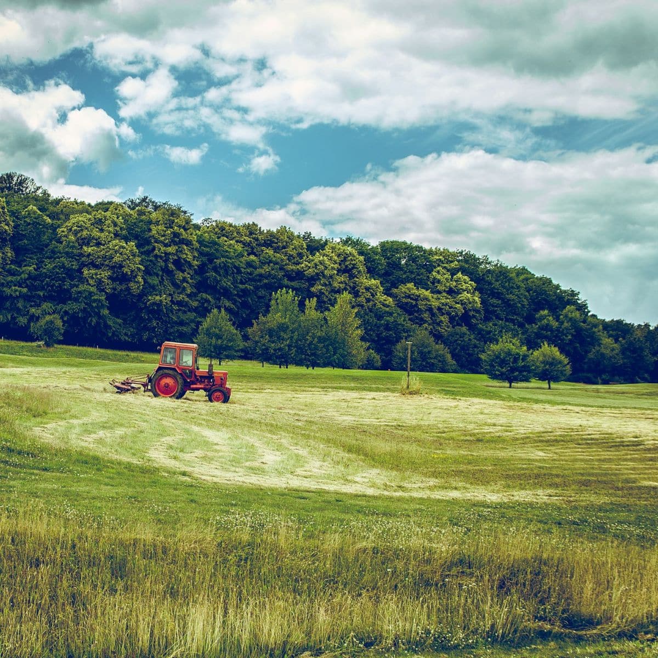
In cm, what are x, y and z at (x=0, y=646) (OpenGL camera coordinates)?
(-355, -343, -683)

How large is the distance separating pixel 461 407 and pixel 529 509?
1117 inches

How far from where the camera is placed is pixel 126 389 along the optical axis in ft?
111

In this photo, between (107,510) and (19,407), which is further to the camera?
(19,407)

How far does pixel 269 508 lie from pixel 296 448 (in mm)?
10272

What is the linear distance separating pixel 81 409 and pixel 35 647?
18.1 m

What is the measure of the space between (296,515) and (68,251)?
75052 millimetres

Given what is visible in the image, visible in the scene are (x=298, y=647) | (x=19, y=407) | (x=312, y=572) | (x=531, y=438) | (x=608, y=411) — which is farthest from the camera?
(x=608, y=411)

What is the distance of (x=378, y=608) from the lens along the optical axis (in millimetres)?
8320

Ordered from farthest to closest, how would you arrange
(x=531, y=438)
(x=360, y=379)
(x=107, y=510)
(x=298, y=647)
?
(x=360, y=379)
(x=531, y=438)
(x=107, y=510)
(x=298, y=647)

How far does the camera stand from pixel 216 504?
13125mm

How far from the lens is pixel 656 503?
18.1 meters

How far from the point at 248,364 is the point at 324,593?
70298 mm

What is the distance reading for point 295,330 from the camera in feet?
228

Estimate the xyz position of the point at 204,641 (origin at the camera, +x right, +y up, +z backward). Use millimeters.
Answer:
(-1428, -3582, -7242)

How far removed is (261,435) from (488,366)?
182 feet

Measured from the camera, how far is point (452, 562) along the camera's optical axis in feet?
33.8

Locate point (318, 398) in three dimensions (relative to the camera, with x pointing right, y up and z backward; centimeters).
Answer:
(-71, -491, -4441)

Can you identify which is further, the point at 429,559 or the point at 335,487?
the point at 335,487

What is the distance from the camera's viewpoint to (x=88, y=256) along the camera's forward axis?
79625 millimetres

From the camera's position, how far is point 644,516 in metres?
15.9

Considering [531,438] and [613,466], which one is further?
[531,438]

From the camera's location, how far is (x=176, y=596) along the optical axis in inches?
326
